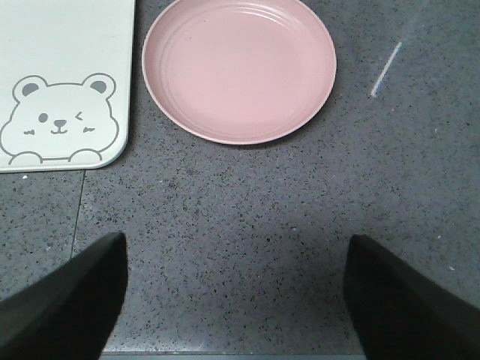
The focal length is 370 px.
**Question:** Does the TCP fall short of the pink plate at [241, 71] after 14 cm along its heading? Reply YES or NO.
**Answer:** YES

